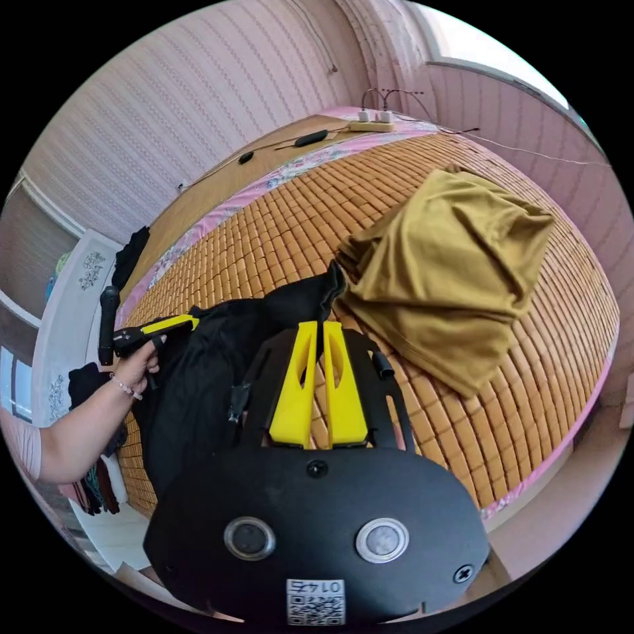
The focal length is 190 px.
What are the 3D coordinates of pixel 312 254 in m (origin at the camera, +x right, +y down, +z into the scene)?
(-0.009, -0.111, 0.318)

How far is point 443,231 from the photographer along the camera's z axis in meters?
0.178

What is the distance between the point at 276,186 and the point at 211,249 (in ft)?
0.859

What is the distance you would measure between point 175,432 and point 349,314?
41.6 cm

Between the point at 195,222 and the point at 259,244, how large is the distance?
0.472 metres

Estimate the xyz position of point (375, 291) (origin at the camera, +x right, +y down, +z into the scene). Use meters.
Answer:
(0.071, -0.031, 0.220)

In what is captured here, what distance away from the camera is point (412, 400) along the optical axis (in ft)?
0.618

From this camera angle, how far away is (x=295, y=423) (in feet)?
0.198

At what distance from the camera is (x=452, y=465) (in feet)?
0.463

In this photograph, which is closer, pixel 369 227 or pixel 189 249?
pixel 369 227

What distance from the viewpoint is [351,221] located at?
1.041ft

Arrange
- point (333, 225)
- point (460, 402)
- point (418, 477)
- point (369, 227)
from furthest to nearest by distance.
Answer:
point (333, 225) > point (369, 227) > point (460, 402) > point (418, 477)

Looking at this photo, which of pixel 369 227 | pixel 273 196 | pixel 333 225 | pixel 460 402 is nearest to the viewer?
pixel 460 402

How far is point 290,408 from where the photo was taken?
0.065 m

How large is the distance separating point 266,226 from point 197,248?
26.5 centimetres

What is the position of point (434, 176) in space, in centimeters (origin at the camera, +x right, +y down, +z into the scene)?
(17.4, -21.1, 19.9)

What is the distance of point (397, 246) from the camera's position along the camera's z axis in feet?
0.661

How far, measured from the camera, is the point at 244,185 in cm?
56.3

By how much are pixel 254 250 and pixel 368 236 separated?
0.244 metres

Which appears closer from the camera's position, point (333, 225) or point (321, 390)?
point (321, 390)

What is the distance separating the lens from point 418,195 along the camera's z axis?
0.201m

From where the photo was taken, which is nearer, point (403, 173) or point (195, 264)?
point (403, 173)

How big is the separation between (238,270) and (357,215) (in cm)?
26.6
